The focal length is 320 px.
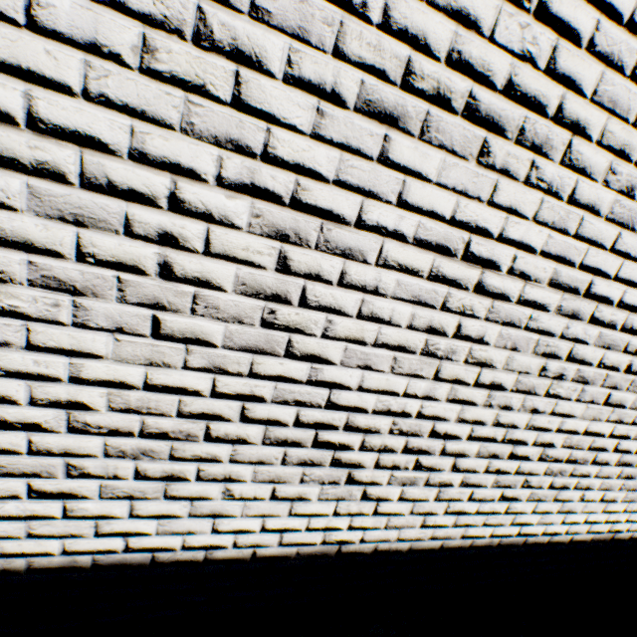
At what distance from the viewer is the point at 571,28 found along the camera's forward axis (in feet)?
3.67

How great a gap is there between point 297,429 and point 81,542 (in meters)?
1.11

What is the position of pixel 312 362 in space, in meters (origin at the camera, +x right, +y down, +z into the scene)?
(-0.03, 0.19, 1.39)

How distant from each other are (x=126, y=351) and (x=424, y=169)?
4.26 ft

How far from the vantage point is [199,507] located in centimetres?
155

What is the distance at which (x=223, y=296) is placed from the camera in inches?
46.8

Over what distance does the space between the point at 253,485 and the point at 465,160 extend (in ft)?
5.61

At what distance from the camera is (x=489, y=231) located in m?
1.35

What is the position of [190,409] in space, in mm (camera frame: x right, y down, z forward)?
(-536, 382, 1336)

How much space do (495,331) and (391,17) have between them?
1317mm

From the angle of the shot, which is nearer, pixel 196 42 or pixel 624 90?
pixel 196 42

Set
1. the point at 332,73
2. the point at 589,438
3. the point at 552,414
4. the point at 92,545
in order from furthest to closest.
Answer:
the point at 589,438 > the point at 552,414 > the point at 92,545 > the point at 332,73

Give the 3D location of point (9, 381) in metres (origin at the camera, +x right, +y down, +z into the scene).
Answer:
(-1.10, 0.22, 1.13)

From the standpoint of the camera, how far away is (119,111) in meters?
0.92

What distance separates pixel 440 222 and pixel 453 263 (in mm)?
192

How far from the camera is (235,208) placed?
3.57 feet

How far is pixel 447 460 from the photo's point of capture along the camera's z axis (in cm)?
184

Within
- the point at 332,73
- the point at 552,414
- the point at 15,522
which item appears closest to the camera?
the point at 332,73

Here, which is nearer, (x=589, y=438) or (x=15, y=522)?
(x=15, y=522)

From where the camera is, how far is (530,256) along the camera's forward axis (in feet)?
4.73

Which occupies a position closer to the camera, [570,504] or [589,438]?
[589,438]

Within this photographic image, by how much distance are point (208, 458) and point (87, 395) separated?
565 mm

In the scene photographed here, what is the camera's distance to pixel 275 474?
5.18ft
